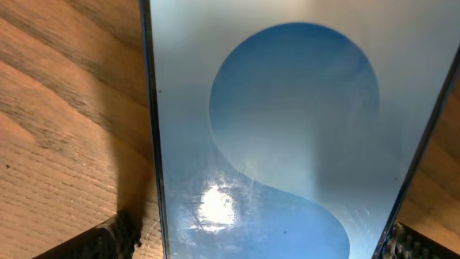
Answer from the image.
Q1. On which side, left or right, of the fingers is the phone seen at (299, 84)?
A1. right

